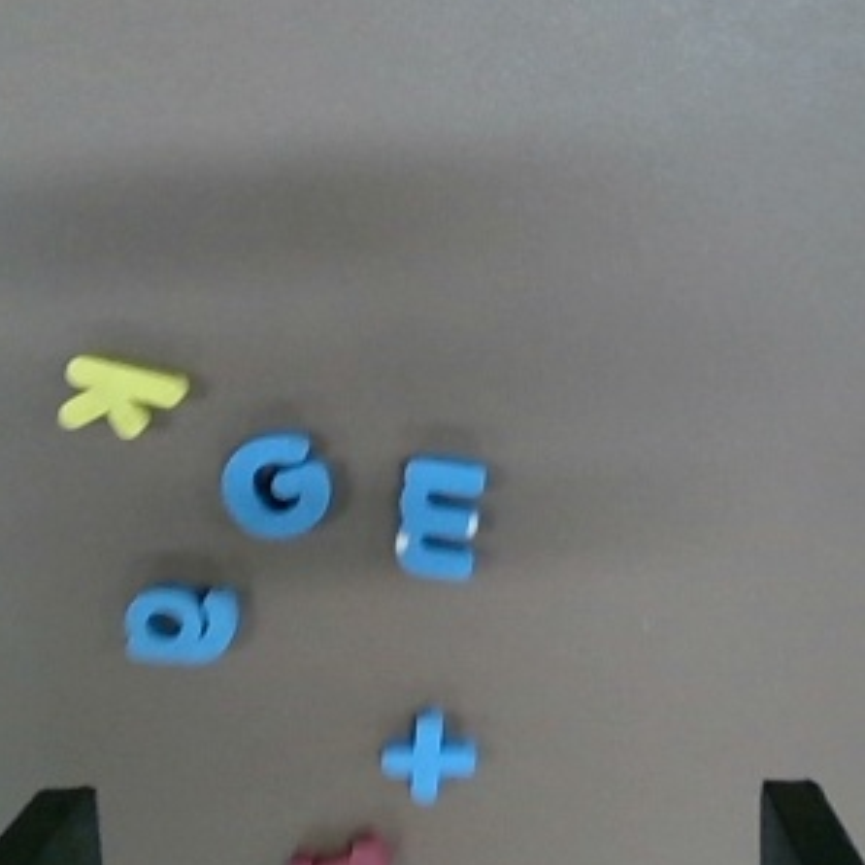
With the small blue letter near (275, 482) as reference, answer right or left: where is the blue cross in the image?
Right
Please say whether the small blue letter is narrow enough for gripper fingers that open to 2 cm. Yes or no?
No
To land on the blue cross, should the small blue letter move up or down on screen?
Down
